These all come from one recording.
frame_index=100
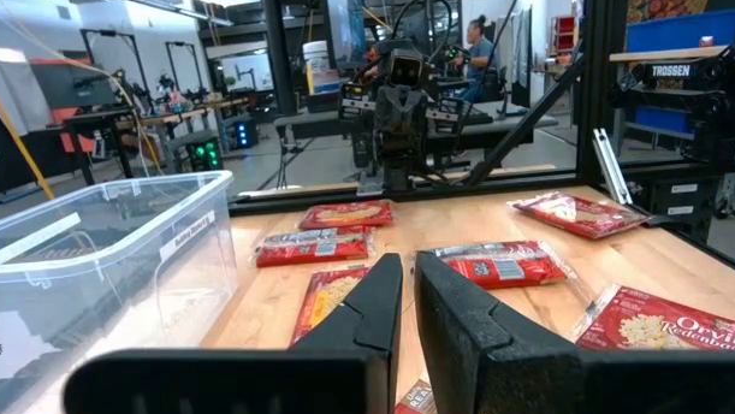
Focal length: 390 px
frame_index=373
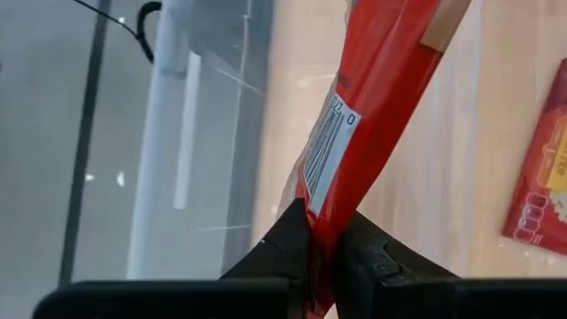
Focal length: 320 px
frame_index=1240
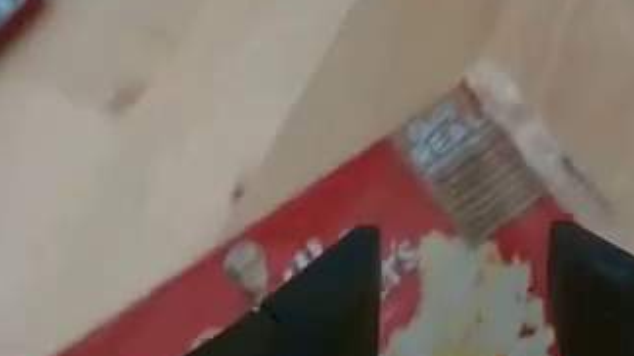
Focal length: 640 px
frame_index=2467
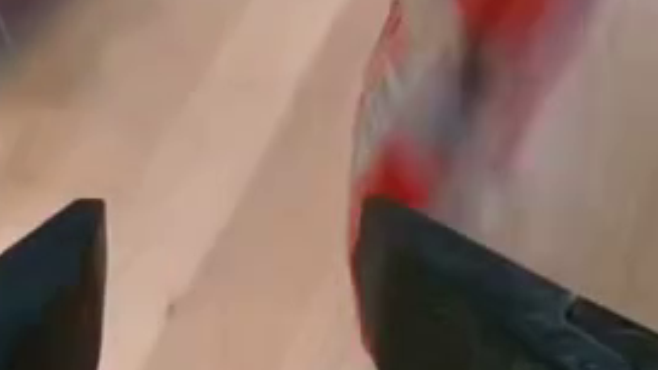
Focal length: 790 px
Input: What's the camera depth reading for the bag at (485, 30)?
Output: 19.6 centimeters
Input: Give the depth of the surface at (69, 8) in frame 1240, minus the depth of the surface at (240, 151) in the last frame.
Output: -12.1 centimeters
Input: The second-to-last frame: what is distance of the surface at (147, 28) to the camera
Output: 22.0 centimeters
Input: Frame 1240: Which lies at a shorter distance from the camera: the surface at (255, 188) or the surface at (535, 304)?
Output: the surface at (535, 304)
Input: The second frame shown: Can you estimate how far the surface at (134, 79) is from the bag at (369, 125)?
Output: 154.4 centimeters
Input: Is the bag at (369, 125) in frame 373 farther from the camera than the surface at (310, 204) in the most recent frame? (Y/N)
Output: N
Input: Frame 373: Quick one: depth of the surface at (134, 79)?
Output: 141.8 centimeters
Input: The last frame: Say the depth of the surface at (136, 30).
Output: 39.9 centimeters
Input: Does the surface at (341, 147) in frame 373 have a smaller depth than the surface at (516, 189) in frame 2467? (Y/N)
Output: Y
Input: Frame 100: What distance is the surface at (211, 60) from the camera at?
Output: 516.5 centimeters
